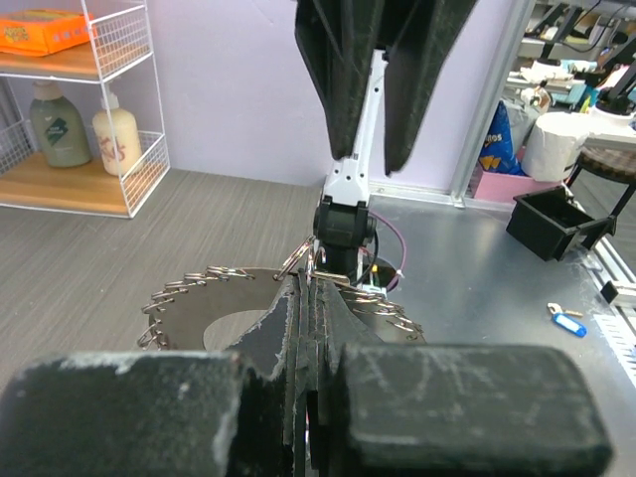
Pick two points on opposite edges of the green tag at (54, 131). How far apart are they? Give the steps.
Physical span ~ 5.1 cm
Edges: (47, 139), (65, 122)
Span in pixels = sqrt((65 - 47)**2 + (139 - 122)**2) = 25 px
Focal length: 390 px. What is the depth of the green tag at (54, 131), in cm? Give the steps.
Distance = focal length * physical span / span in pixels = 390 * 5.1 / 25 = 79.6 cm
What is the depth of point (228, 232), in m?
0.709
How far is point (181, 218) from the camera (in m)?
0.728
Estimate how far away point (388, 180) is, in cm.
87.1
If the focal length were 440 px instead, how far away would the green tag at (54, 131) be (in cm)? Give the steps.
Distance = focal length * physical span / span in pixels = 440 * 5.1 / 25 = 89.8 cm
